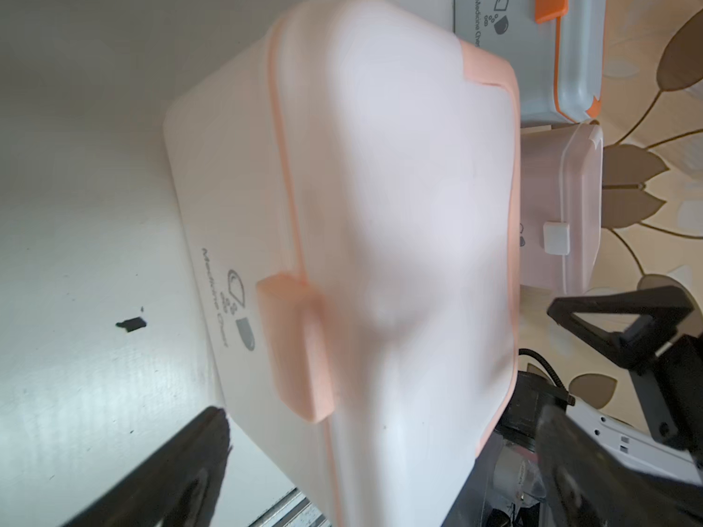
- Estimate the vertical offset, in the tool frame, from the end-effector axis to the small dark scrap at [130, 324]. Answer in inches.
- 1.1 in down
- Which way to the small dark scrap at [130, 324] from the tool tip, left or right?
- left
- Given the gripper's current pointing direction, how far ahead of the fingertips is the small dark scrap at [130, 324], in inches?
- around 3.0 in
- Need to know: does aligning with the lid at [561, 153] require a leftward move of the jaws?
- no
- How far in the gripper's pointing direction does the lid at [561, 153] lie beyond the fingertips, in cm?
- around 35.5 cm
